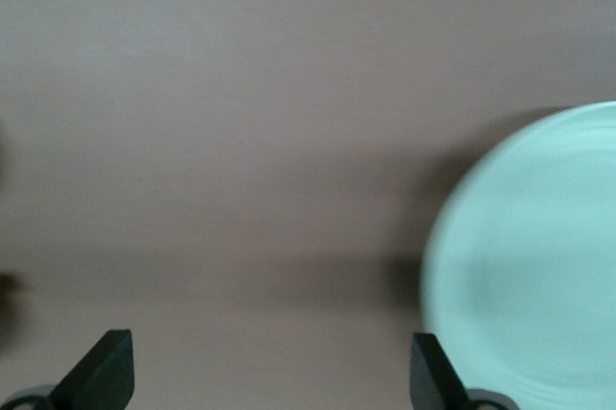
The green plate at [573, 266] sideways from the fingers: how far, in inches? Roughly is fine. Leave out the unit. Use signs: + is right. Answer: +7
